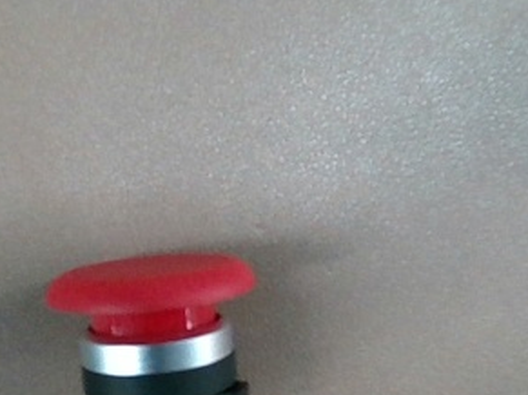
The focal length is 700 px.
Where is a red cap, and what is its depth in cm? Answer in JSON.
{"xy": [147, 299], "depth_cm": 12.2}
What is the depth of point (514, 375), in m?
0.154
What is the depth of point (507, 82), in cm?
14.5
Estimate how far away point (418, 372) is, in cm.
15.4
